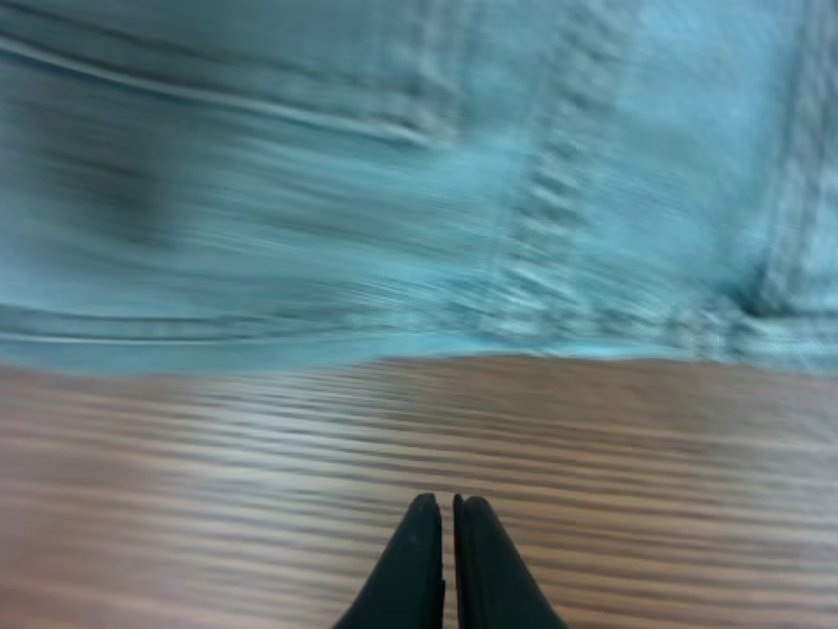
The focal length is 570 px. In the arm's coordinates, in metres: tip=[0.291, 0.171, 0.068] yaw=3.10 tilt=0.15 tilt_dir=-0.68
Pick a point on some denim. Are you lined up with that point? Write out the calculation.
Denim: at (238, 184)
Spot straight below the gripper: (493, 344)
Error right in the picture ≈ -0.074 m
Error up in the picture ≈ 0.045 m
Picture right, in the arm's axes = (cos(yaw), sin(yaw)) = (cos(3.10), sin(3.10)) = (-0.999, 0.042)
Picture up, in the arm's axes = (-sin(yaw), cos(yaw)) = (-0.042, -0.999)
Move = error right * picture right + error up * picture up = -0.074 * (-0.999, 0.042) + 0.045 * (-0.042, -0.999) = (0.072, -0.048) m
Goal = tip + move = (0.291, 0.171) + (0.072, -0.048) = (0.363, 0.123) m
Length of the move = sqrt(0.072^2 + (-0.048)^2) = 0.087 m
Lined up (within 0.02 m)? 0.087 >= 0.02, so no
